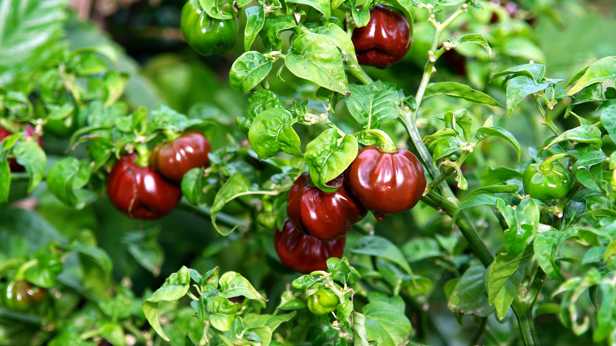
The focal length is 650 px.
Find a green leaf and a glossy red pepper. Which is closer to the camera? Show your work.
Green leaf: at (459, 92), depth ≈ 35.0 cm
Glossy red pepper: at (386, 180), depth ≈ 30.5 cm
Compare the depths: 30.5 < 35.0
Closer to the camera: glossy red pepper
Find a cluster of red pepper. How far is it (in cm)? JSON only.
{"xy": [346, 205], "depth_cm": 32.7}
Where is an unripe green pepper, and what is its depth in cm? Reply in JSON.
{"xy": [547, 179], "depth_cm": 31.1}
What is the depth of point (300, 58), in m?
0.318
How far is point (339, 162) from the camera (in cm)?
30.2
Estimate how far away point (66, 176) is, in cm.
41.3
